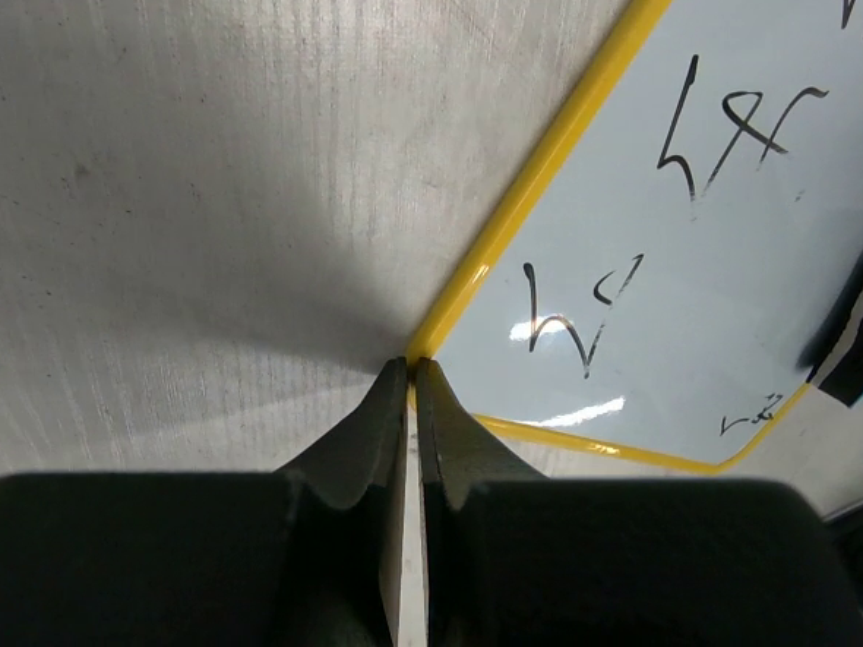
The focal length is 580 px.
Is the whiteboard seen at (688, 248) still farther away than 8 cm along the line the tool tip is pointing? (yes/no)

no

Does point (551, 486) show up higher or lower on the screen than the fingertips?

lower

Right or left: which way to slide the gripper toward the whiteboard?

right

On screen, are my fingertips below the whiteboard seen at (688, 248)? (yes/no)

yes

